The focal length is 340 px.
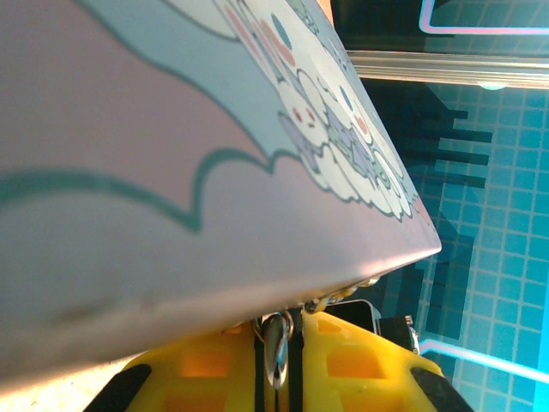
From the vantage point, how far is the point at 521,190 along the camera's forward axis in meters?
0.571

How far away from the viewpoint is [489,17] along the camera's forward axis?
0.526 meters

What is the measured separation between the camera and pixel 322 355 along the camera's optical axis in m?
0.070

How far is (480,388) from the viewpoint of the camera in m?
0.527

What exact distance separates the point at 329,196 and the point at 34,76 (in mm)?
69

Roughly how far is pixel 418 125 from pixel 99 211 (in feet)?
2.280

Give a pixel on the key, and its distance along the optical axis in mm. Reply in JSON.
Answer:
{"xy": [275, 352], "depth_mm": 66}

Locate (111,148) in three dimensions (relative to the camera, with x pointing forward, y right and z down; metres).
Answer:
(0.044, -0.021, -0.008)

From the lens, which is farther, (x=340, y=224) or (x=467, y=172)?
(x=467, y=172)

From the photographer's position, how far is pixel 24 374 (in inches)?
1.36

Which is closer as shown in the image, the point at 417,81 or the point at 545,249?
the point at 545,249

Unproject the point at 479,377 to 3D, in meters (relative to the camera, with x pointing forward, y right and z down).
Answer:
(0.530, 0.329, 0.276)

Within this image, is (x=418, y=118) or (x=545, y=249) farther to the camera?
(x=418, y=118)

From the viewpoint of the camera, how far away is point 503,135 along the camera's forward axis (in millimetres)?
597

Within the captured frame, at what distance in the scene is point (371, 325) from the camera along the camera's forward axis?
0.206 m

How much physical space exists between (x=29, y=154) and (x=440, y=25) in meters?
0.683

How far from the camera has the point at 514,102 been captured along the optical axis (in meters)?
0.603

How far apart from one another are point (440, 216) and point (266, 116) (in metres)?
0.602
